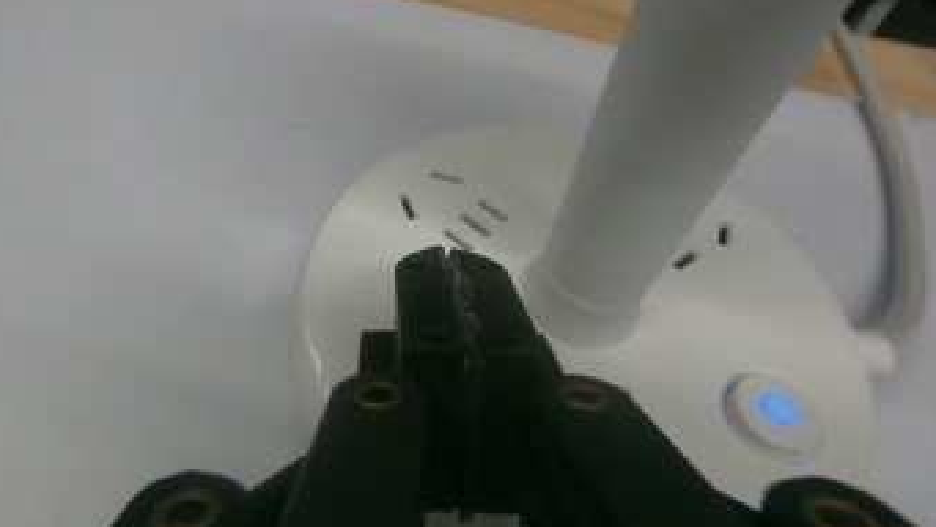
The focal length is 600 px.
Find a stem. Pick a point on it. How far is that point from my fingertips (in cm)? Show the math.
Where the fingertips would meet: at (433, 306), depth ~ 11.2 cm
Stem: at (684, 119), depth ~ 7.9 cm
Forward = object depth - fingertip depth = 7.9 - 11.2 = -3.3 cm
Right of the fingertips ~ 3.1 cm
Down from the fingertips ~ -2.7 cm
Total distance = sqrt(forward**2 + right**2 + down**2) = sqrt((-3.3)**2 + 3.1**2 + (-2.7)**2) = 5.3 cm
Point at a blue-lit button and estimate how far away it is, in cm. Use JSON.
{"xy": [775, 407], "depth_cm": 11.0}
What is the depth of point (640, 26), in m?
0.077
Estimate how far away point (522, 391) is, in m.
0.075
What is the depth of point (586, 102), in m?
0.217
